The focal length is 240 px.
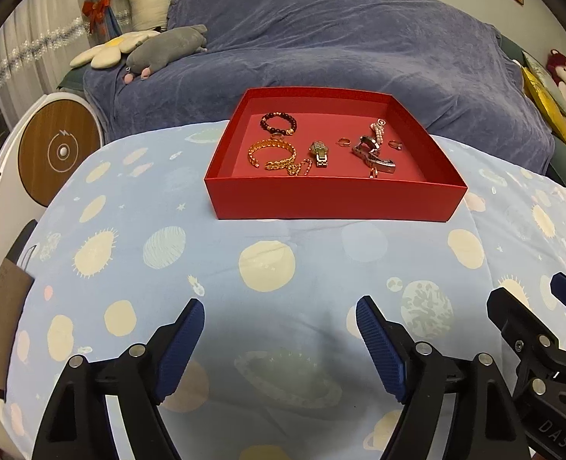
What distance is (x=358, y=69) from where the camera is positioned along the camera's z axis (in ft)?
2.04

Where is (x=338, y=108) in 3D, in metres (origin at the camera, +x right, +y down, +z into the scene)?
(0.091, -0.201, 0.347)

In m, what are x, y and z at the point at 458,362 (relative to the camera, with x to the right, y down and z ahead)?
(0.065, 0.048, 0.059)

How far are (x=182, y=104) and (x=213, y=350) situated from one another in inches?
34.52

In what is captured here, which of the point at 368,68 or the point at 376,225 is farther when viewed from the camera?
the point at 368,68

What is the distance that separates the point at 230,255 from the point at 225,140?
12.2 centimetres

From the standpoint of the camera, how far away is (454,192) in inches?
6.95

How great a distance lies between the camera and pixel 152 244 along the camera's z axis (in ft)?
0.68

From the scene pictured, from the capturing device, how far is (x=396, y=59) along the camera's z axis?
703 millimetres

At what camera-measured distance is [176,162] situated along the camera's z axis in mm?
289

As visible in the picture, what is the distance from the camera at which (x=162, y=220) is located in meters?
0.23

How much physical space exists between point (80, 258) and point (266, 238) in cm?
21.9

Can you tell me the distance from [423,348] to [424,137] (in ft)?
0.88

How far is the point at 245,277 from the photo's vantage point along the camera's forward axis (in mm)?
182

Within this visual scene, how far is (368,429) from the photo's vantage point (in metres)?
0.10

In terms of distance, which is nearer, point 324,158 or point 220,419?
point 220,419

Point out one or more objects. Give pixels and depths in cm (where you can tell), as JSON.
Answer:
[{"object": "dark bead bracelet", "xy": [279, 124]}, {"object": "brown paper bag", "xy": [0, 324]}, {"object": "pearl string", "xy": [379, 130]}, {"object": "blue planet-print tablecloth", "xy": [268, 274], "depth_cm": 18.3}, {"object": "blue-grey cover", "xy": [337, 48], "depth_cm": 75.9}, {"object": "red tray", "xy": [333, 203], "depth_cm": 19.8}]

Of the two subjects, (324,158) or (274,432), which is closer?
(274,432)
